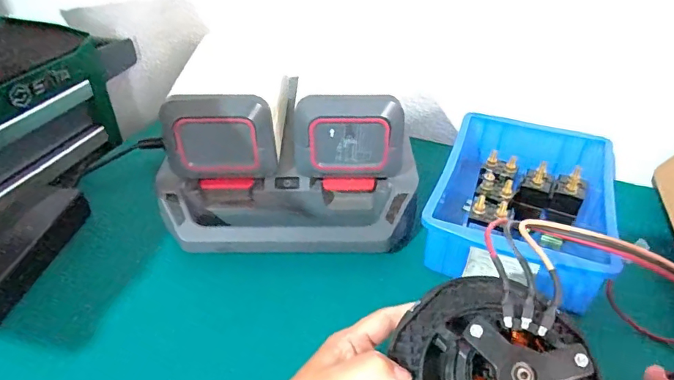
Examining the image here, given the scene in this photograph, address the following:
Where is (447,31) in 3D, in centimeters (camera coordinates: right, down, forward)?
(31.5, -45.0, 129.6)

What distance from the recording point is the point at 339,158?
46.7cm

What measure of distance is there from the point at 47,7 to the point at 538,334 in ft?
4.15

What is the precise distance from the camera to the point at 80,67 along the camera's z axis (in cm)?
67.1

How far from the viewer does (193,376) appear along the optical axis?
557 mm

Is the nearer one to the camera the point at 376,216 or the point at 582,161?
the point at 376,216

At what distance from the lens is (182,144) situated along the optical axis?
458 mm

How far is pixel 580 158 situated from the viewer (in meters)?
0.57

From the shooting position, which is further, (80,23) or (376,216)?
(80,23)

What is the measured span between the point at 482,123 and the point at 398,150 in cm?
18.9

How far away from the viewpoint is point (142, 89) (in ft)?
2.75

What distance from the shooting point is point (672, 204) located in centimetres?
52.3

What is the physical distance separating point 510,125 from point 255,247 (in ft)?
1.17

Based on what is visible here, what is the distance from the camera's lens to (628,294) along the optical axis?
1.355 feet

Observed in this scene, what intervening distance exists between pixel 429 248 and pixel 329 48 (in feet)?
3.58

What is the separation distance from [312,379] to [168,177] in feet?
1.04

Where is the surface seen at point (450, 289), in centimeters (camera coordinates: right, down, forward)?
(7.6, 6.7, 30.6)

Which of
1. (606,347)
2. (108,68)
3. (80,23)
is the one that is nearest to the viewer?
(606,347)

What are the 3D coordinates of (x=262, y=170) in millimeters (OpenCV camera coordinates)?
(-78, -20, 478)

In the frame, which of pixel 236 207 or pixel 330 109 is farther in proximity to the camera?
pixel 236 207

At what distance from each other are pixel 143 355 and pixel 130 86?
0.50 m

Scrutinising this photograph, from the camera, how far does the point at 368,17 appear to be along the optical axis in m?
1.44

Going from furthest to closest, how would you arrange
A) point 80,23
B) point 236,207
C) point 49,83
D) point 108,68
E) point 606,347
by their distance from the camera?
1. point 80,23
2. point 108,68
3. point 49,83
4. point 236,207
5. point 606,347
